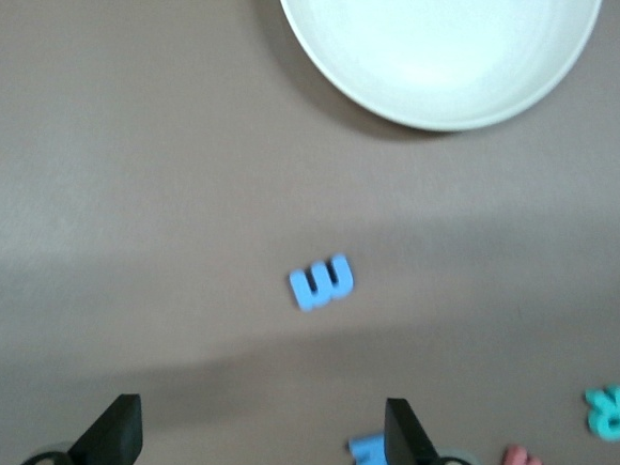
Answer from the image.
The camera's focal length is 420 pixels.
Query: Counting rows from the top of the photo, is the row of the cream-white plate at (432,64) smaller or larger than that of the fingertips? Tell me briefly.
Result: The row number is smaller for the cream-white plate at (432,64).
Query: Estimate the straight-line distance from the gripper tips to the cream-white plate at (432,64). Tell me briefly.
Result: Looks like 0.231 m.
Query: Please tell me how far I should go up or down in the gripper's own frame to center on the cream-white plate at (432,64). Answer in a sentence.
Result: You'd move 0.177 m up.
